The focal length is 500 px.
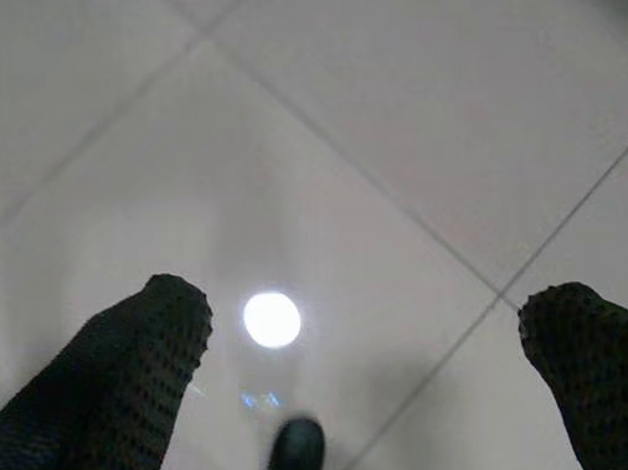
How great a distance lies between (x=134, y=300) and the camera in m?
0.086

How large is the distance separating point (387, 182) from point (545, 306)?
0.564 m

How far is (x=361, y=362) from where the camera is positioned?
592mm

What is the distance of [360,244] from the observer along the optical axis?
2.040 ft

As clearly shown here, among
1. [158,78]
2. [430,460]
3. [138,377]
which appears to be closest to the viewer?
[138,377]

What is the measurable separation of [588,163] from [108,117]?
0.640 meters

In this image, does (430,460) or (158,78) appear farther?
(158,78)

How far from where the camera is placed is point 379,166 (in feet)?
2.137

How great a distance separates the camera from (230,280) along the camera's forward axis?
609mm

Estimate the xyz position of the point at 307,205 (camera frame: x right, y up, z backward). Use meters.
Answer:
(-0.009, 0.037, -0.633)

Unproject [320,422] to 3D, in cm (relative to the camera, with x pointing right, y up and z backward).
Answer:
(0.8, -21.8, -57.6)

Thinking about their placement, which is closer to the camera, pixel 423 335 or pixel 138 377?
pixel 138 377

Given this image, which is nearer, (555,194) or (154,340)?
(154,340)

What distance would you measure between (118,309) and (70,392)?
0.065 ft

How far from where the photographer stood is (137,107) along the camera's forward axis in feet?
2.194

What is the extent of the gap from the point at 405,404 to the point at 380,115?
0.371 m

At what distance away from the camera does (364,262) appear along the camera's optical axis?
2.017ft

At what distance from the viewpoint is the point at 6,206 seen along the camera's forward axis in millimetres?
639

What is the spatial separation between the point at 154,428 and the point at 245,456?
0.545 meters

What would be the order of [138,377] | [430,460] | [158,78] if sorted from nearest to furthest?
[138,377] < [430,460] < [158,78]

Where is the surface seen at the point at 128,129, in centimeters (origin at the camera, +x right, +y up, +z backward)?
(-23.8, 13.5, -66.1)

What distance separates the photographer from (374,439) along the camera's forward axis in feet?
1.882

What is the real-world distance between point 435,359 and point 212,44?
19.58 inches
